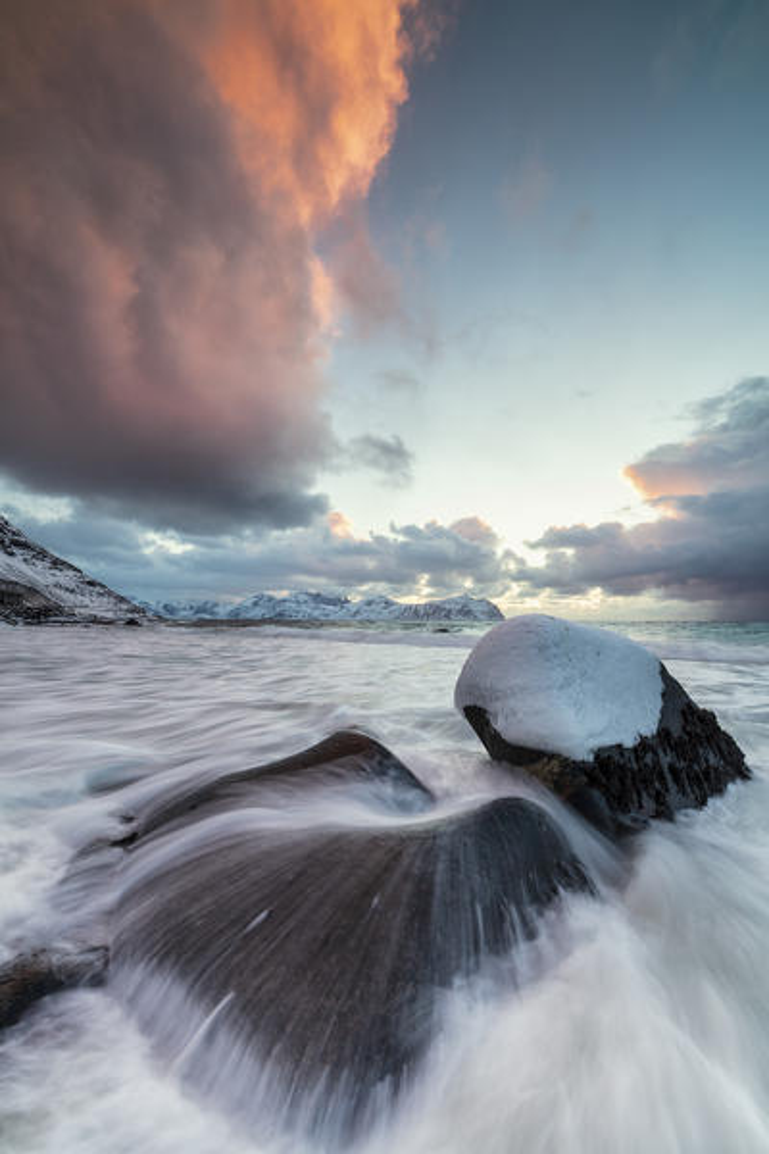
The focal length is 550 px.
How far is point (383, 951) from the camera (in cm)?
128.3
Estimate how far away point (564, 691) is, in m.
2.44
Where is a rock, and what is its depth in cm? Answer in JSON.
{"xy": [320, 929], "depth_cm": 132.6}
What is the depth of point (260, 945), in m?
1.31
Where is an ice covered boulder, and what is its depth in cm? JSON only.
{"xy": [593, 722], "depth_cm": 236.8}
